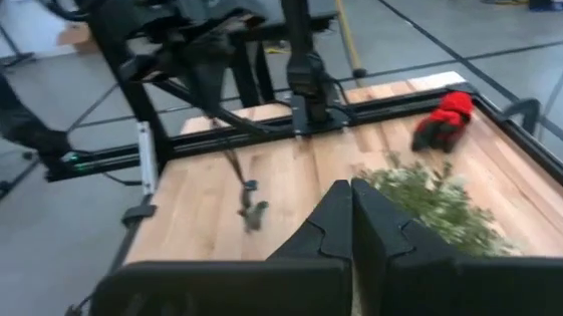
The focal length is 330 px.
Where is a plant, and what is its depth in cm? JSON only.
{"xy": [423, 191], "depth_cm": 28.1}
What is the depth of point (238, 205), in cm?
59.7
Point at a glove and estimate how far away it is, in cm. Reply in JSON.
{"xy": [440, 128], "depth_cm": 61.7}
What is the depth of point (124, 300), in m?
0.036
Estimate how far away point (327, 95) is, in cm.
71.4
